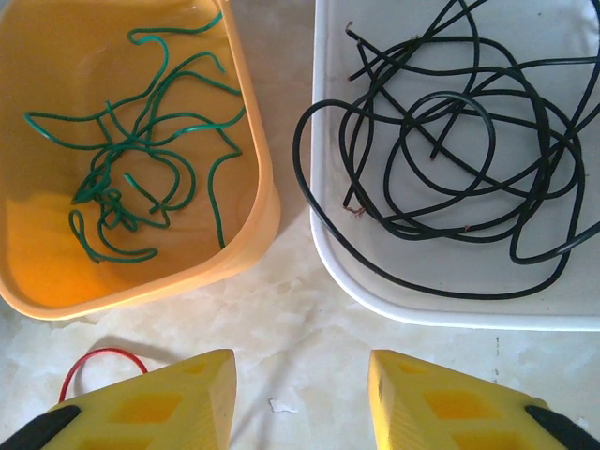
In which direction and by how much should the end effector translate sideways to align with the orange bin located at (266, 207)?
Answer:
1.6 cm left
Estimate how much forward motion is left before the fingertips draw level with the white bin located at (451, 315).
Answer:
4.6 cm
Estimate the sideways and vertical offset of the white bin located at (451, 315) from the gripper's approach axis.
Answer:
5.9 cm right; 2.1 cm down
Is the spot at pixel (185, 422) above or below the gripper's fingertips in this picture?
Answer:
below
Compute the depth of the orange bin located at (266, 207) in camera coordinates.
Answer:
17.6 cm
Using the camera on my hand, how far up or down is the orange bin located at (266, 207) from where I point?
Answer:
0.5 cm up
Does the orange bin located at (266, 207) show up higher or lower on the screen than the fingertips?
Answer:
higher
